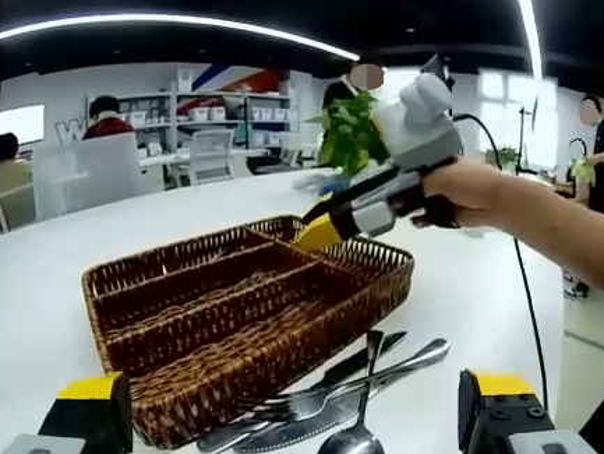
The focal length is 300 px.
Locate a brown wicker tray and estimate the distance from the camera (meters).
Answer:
(229,327), 0.264 meters

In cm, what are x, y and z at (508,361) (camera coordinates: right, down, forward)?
(21.6, 13.0, 22.5)

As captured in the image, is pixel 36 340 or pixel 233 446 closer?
pixel 233 446

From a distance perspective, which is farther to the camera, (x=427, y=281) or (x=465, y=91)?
(x=465, y=91)

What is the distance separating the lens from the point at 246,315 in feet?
0.910

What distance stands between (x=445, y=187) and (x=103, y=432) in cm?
27.1

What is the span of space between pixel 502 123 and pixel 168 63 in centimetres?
514.5

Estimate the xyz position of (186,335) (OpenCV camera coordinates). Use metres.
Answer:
(-0.101, 0.095, 0.232)

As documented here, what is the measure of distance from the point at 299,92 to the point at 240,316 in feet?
17.445

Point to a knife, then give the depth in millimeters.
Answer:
(342,370), 231 millimeters

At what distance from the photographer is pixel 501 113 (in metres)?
3.591

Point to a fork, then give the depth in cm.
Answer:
[299,404], 19.6 cm

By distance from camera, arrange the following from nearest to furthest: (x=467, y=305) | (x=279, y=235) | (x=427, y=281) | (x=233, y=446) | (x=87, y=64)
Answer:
1. (x=233, y=446)
2. (x=467, y=305)
3. (x=427, y=281)
4. (x=279, y=235)
5. (x=87, y=64)

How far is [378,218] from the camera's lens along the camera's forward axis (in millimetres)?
251

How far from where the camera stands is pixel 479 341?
0.852 feet

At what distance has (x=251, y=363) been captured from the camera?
181 mm

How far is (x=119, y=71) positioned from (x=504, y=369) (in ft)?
15.285

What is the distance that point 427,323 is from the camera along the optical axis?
29.7cm

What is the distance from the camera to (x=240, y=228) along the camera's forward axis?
0.442 m

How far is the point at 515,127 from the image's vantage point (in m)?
3.460
